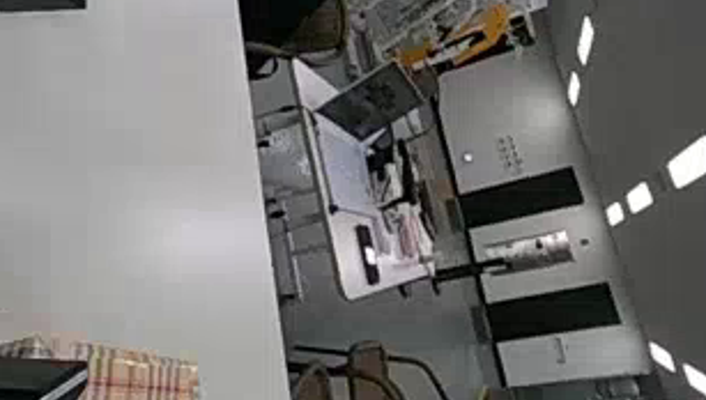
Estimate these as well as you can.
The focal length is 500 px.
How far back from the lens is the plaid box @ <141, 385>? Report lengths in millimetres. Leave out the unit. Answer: 221
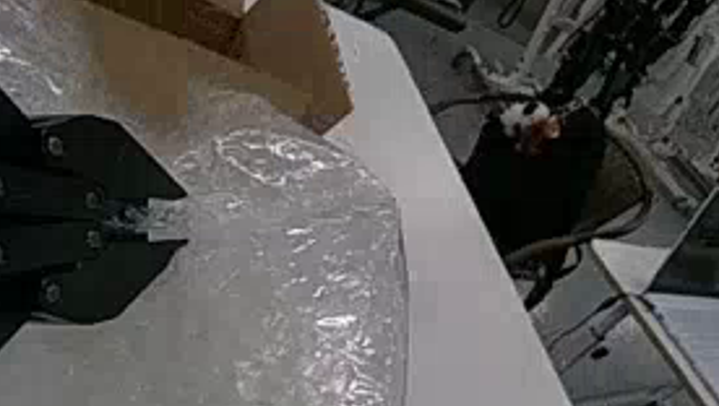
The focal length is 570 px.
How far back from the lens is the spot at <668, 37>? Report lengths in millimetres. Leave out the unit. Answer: 2923
